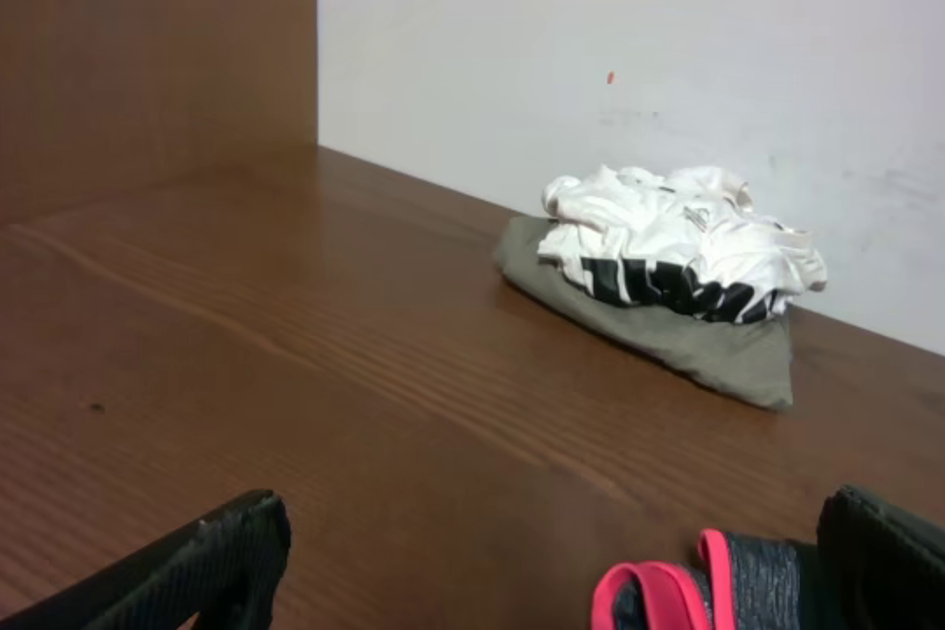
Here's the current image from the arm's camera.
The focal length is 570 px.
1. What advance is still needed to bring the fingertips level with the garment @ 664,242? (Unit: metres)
0.345m
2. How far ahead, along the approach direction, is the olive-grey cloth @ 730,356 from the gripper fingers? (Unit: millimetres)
300mm
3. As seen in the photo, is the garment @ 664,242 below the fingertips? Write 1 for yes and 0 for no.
0
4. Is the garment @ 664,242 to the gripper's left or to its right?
right
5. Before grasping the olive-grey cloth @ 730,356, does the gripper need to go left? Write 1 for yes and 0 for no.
0
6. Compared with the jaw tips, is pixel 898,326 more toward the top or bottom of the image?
top
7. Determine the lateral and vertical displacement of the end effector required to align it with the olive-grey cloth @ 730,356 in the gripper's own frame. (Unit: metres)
right by 0.131m and down by 0.143m
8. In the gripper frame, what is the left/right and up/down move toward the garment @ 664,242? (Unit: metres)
right by 0.082m and down by 0.069m
